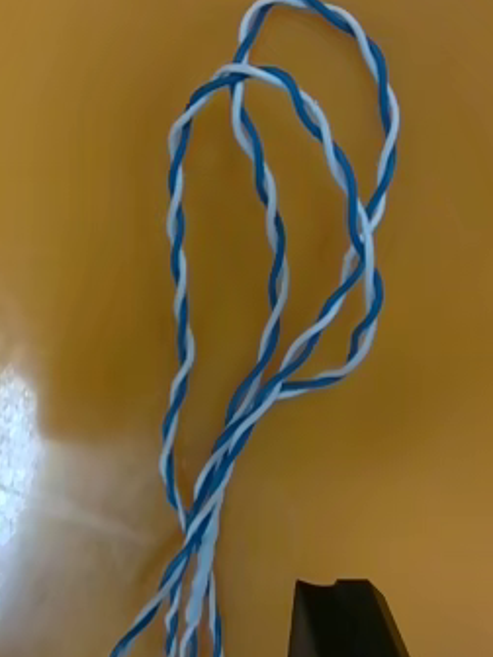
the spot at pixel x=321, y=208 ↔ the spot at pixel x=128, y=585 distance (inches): 3.0
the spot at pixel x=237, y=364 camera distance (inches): 5.1
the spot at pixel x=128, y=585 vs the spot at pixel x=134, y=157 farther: spot at pixel x=128, y=585
